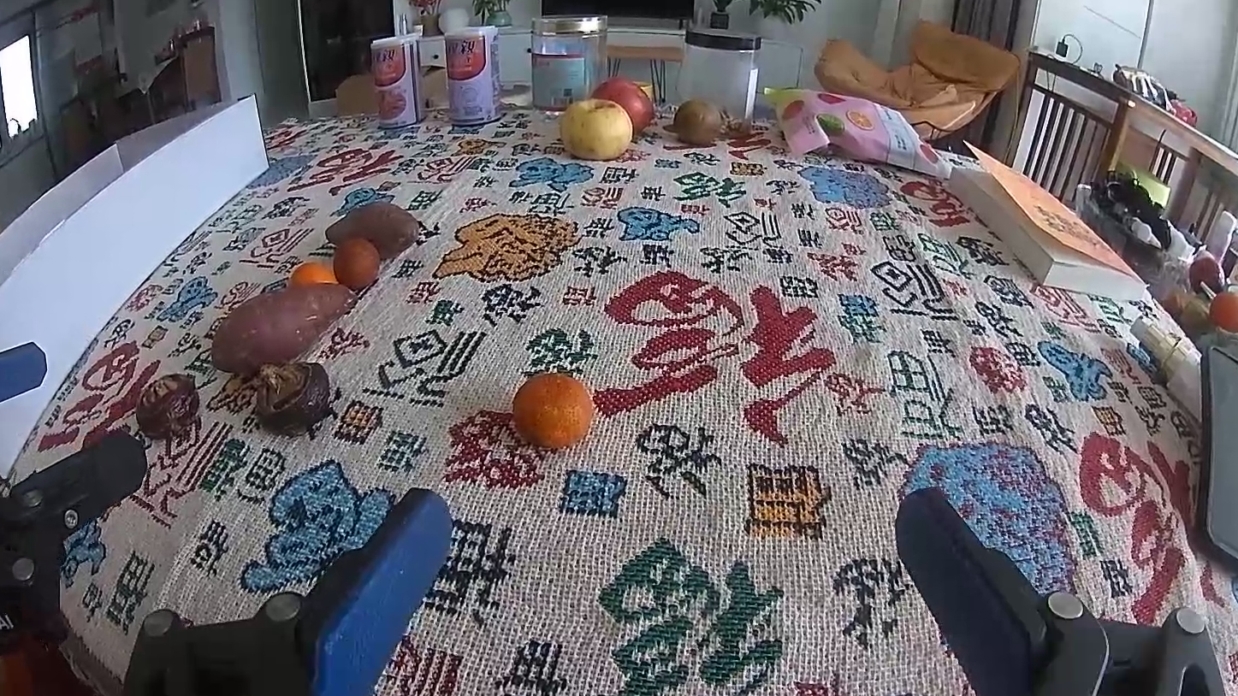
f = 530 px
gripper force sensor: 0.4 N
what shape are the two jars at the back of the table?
cylindrical
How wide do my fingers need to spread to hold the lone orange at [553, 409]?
33 millimetres
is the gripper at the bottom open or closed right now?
it's open
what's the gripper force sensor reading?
the gripper force sensor reads 0.4 N.
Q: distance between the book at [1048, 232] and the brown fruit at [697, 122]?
349 millimetres
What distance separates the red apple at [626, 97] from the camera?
490 millimetres
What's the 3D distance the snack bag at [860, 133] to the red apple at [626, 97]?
245 millimetres
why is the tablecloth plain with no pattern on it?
it isn't plain, it's covered in colorful chinese characters
